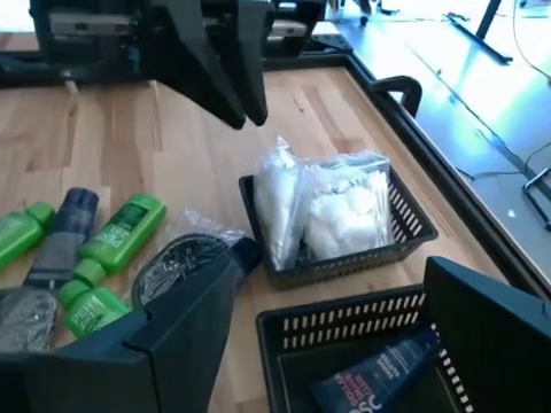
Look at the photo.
1. To slide the blue tube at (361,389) toward the centre of the photo, which side of it should I push, left or right?
(a) left
(b) right
b
2. If the photo were rotated 360 degrees, which side would the blue tube end up on, left or right?
(a) right
(b) left
a
